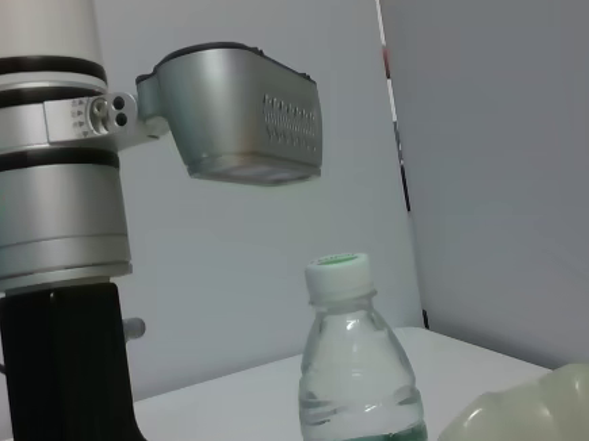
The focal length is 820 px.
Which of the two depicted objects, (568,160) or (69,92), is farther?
(568,160)

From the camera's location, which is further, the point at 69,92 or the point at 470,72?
the point at 470,72

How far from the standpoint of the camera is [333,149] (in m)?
0.875

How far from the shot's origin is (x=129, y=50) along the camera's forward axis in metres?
0.792

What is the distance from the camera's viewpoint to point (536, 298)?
2.374ft

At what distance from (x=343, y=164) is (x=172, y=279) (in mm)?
219

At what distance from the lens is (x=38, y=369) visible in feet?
1.030

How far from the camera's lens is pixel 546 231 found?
693 mm

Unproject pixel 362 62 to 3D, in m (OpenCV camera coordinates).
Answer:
(0.072, -0.169, 0.878)

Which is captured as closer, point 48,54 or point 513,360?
point 48,54

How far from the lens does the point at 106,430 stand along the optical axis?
32.1 centimetres

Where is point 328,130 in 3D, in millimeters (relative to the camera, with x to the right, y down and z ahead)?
(36, -96, 870)

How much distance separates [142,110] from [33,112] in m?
0.041

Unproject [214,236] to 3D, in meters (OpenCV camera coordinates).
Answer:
(-0.082, 0.016, 0.836)

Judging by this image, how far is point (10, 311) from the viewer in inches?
12.52

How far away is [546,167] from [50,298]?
47.6 centimetres

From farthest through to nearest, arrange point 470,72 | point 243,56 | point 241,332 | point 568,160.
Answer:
point 241,332 > point 470,72 > point 568,160 > point 243,56

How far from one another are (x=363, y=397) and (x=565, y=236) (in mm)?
360

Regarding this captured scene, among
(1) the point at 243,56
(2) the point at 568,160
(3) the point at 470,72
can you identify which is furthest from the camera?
(3) the point at 470,72

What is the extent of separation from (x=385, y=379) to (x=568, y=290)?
0.357 metres

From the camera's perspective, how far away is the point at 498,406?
0.508m

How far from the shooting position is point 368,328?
383 millimetres
